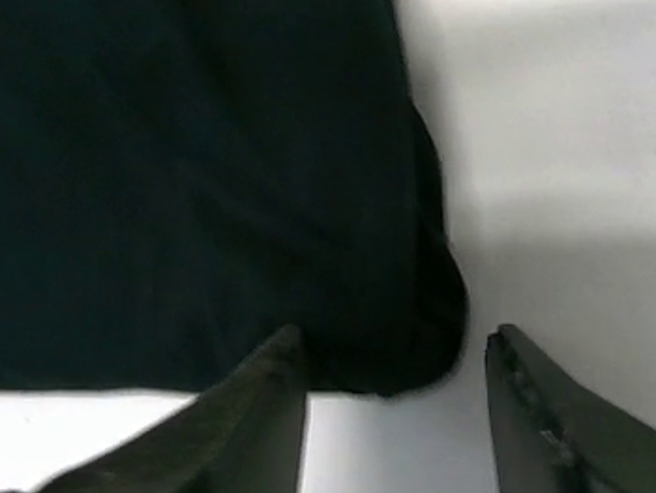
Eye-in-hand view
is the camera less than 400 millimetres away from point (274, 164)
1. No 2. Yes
2
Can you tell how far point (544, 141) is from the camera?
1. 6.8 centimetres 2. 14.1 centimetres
2
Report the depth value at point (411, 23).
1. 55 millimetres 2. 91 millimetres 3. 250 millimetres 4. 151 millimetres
4
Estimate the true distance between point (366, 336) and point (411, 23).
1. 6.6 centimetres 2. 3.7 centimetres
1
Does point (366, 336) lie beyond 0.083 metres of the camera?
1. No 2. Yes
2
